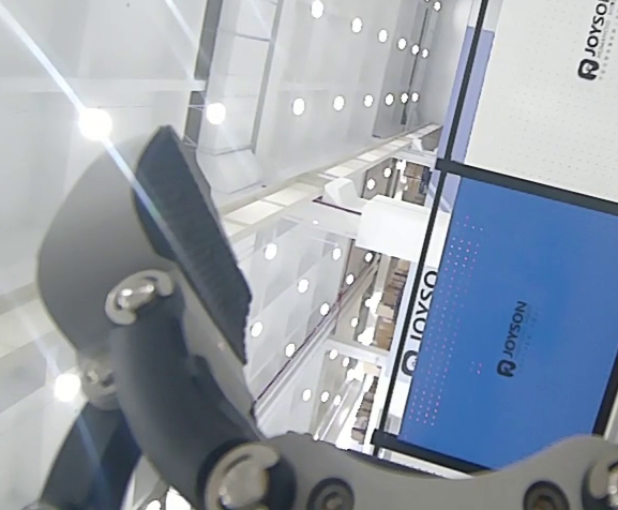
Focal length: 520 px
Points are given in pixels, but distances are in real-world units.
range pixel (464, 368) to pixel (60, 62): 6.82 meters
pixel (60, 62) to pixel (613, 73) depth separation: 5.25 meters
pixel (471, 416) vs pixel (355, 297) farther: Pixel (355, 297)
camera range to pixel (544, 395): 2.43 meters
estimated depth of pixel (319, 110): 12.10 meters
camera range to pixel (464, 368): 2.54 meters
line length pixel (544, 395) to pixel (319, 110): 10.52 meters
